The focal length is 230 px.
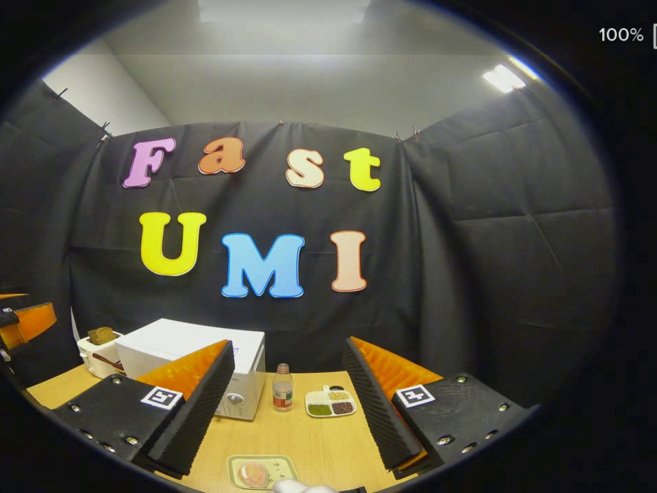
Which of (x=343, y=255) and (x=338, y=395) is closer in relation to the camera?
(x=338, y=395)

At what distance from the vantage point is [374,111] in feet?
6.038

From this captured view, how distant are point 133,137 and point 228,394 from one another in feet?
4.785

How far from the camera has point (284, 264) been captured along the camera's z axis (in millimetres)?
885

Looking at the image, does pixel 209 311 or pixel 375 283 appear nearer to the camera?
pixel 209 311

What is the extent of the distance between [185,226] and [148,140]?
65.4cm

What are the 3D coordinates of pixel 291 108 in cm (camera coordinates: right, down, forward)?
(-29.0, -159.5, 180.2)

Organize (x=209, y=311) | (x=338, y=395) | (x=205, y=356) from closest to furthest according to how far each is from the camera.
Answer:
(x=205, y=356)
(x=338, y=395)
(x=209, y=311)

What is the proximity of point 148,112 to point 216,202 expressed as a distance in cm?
191.3

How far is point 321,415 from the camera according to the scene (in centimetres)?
46.1

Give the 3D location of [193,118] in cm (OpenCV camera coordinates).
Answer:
(-139.2, -164.6, 168.8)

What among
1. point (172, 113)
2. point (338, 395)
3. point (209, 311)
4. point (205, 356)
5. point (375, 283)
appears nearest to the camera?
point (205, 356)

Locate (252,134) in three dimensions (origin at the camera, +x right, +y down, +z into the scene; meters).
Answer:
(-0.351, -0.641, 0.916)

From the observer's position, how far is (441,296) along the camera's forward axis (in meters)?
0.774

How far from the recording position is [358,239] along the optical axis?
966 millimetres

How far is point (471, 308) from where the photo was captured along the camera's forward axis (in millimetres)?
651

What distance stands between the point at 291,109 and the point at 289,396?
2.474 meters

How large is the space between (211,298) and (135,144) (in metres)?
1.048

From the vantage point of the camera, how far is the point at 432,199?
2.853 ft

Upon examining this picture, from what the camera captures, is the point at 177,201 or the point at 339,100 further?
the point at 339,100

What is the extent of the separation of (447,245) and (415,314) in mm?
370

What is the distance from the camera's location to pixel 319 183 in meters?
0.961

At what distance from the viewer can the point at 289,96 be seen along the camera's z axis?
165.1 cm
